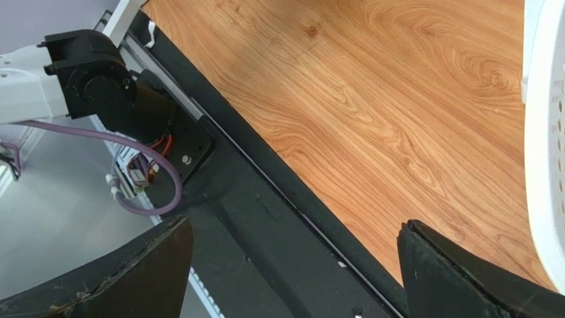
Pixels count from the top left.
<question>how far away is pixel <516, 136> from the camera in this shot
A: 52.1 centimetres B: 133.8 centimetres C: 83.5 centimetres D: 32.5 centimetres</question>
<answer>D: 32.5 centimetres</answer>
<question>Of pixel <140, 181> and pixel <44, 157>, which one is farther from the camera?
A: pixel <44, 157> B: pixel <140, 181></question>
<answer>A: pixel <44, 157></answer>
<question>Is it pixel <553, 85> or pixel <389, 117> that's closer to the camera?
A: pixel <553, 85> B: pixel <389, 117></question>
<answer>A: pixel <553, 85></answer>
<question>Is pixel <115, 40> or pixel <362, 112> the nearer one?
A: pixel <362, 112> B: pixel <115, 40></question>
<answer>A: pixel <362, 112></answer>
